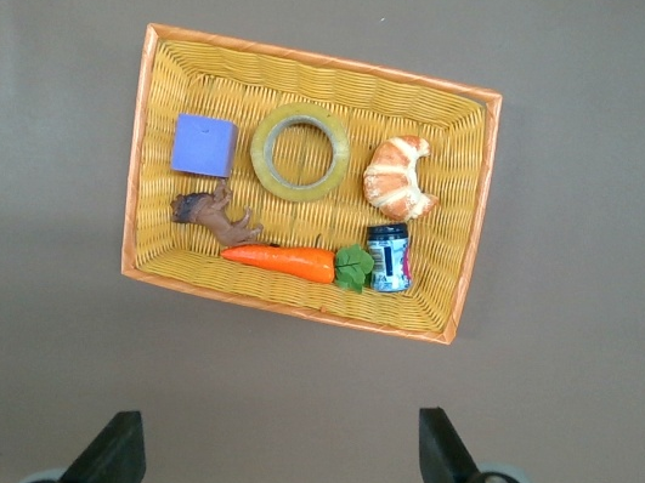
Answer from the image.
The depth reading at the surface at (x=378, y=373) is 60.5 cm.
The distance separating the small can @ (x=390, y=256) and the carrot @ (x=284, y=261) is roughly 12.6 cm.
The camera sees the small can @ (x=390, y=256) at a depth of 54.4 cm.
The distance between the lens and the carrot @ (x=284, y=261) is 56.6 cm.
